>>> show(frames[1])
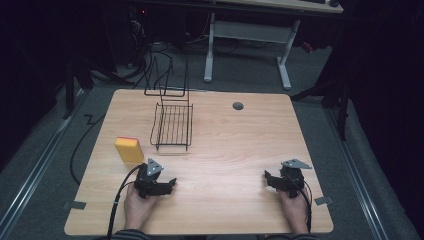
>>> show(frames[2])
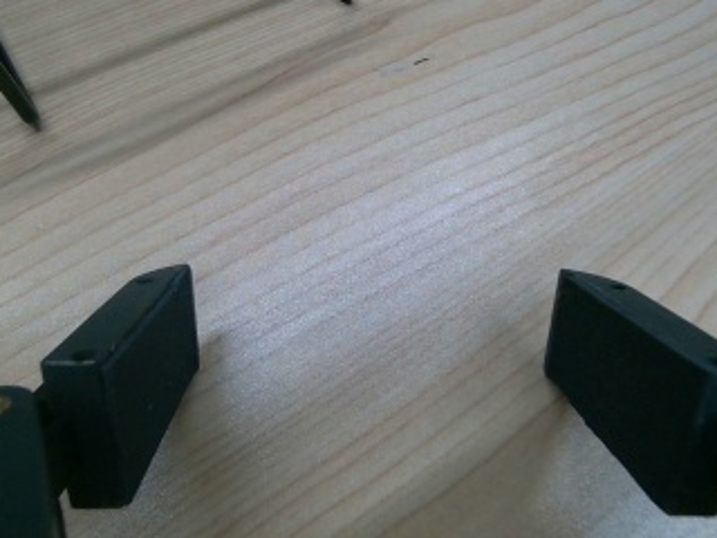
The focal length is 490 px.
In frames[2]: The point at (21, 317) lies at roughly 10.3cm from the camera.
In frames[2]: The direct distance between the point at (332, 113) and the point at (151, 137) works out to 5.1cm.
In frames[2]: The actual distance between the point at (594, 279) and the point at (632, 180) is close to 6.2cm.
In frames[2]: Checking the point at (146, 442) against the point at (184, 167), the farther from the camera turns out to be the point at (184, 167).
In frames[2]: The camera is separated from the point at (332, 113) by 13.9cm.
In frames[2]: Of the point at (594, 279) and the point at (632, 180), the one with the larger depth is the point at (632, 180).
